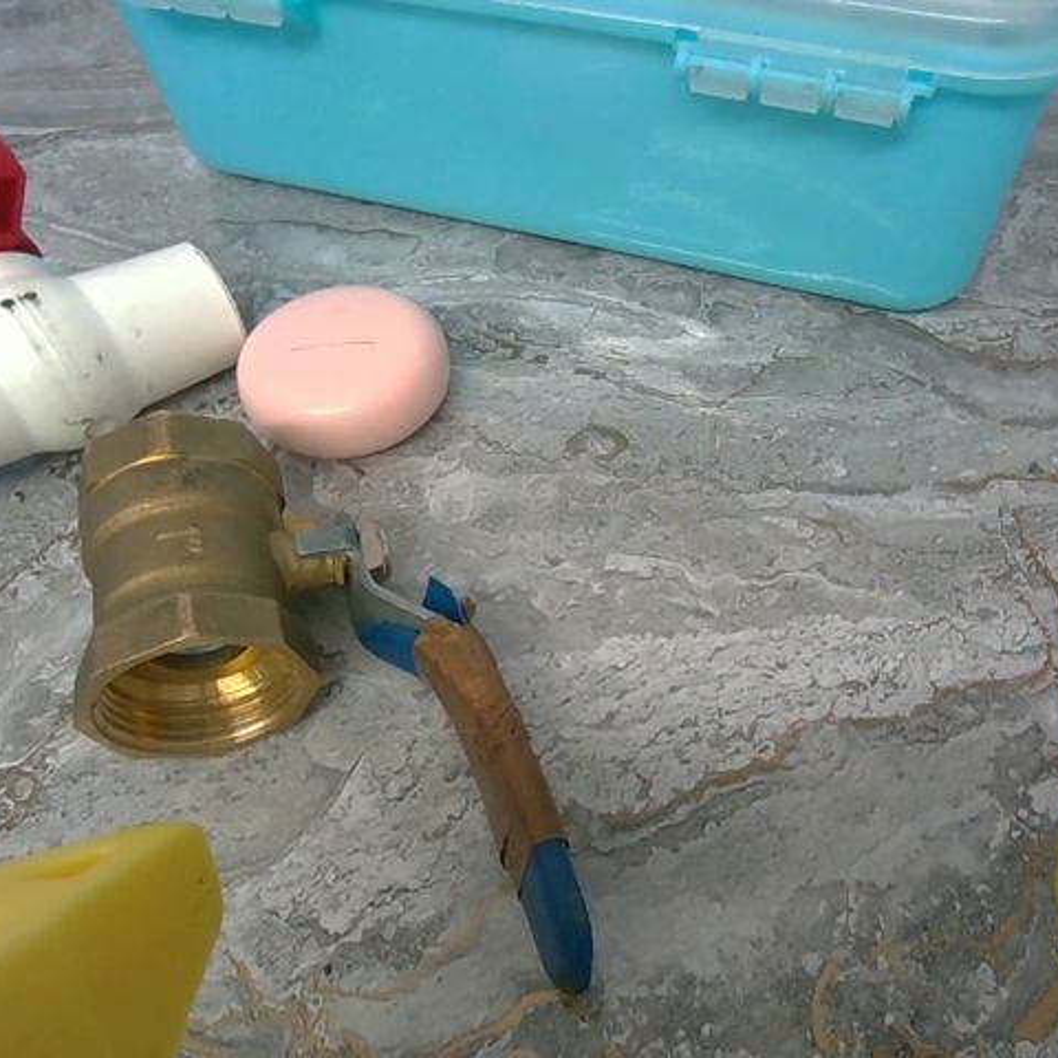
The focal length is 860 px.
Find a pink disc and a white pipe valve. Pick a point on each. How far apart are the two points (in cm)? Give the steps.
Pink disc: at (344, 366), depth ≈ 19.6 cm
White pipe valve: at (54, 351), depth ≈ 18.2 cm
Offset across the image ≈ 5.8 cm
Depth offset = 19.6 − 18.2 = 1.4 cm
Total distance = √(offset across the image² + depth offset²) = √(5.8² + 1.4²) = 6.0 cm
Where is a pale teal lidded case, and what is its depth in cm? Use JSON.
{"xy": [649, 133], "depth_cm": 21.2}
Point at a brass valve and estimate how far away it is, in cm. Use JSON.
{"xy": [188, 587], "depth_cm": 14.5}
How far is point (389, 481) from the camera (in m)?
0.200
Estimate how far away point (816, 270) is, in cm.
23.0
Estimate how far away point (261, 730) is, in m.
0.158
